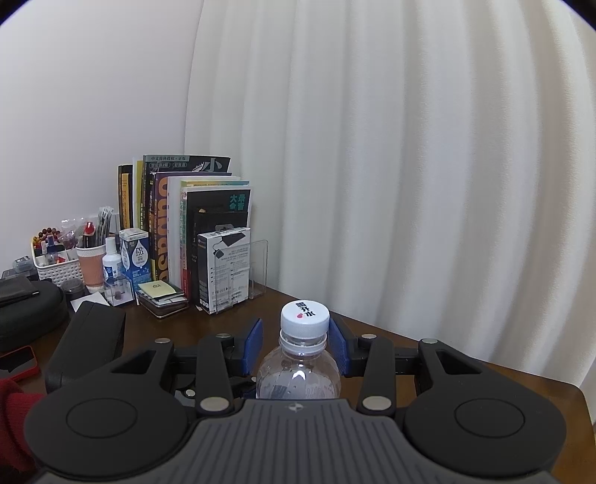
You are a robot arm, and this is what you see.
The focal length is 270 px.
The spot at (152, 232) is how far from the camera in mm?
514 millimeters

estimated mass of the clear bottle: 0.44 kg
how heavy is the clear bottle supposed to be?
0.44 kg

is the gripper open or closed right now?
open, with a gap between the fingers

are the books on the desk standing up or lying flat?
standing upright

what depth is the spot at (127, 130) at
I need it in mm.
645 millimeters

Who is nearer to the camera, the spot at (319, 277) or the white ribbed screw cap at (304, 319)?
the white ribbed screw cap at (304, 319)

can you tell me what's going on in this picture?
a gripper with blue fingertips is lined up around a clear bottle on a brown desk, with books and stationery to the left and a pale curtain behind.

